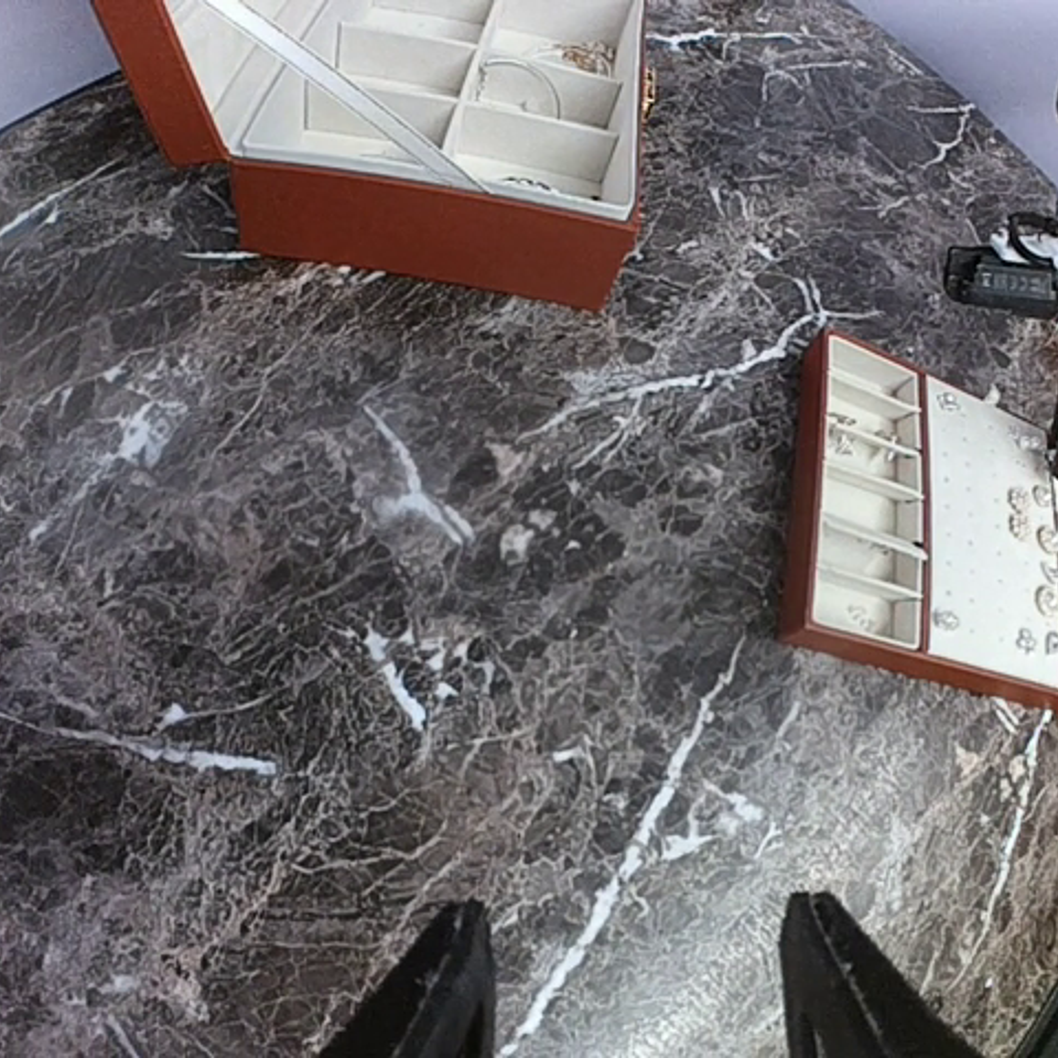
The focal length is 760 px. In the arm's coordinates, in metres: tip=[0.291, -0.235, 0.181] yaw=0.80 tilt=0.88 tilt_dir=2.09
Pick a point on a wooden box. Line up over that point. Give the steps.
Wooden box: pixel (946, 563)
Spot straight below the gripper: (485, 880)
Error right in the picture ≈ 0.195 m
Error up in the picture ≈ 0.127 m
Picture right, in the arm's axes = (cos(yaw), sin(yaw)) = (cos(0.80), sin(0.80)) = (0.697, 0.717)
Picture up, in the arm's axes = (-sin(yaw), cos(yaw)) = (-0.717, 0.697)
Move = error right × picture right + error up × picture up = 0.195 × (0.697, 0.717) + 0.127 × (-0.717, 0.697) = (0.045, 0.228) m
Target = tip + move = (0.291, -0.235) + (0.045, 0.228) = (0.336, -0.007) m
Distance to move = √(0.045² + 0.228²) = 0.232 m
Lined up already (within 0.02 m)? 0.232 ≥ 0.02, so no
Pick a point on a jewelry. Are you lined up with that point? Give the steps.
Jewelry: pixel (501, 60)
Spot straight below the gripper: (485, 880)
Error right in the picture ≈ -0.027 m (as if seen from straight overhead; perspective puts the point's pixel right of the landing spot)
Error up in the picture ≈ 0.384 m
Picture right, in the arm's axes = (cos(yaw), sin(yaw)) = (cos(0.80), sin(0.80)) = (0.697, 0.717)
Picture up, in the arm's axes = (-sin(yaw), cos(yaw)) = (-0.717, 0.697)
Move = error right × picture right + error up × picture up = -0.027 × (0.697, 0.717) + 0.384 × (-0.717, 0.697) = (-0.294, 0.248) m
Target = tip + move = (0.291, -0.235) + (-0.294, 0.248) = (-0.003, 0.013) m
Distance to move = √((-0.294)² + 0.248²) = 0.385 m
Lined up (within 0.02 m)? 0.385 ≥ 0.02, so no
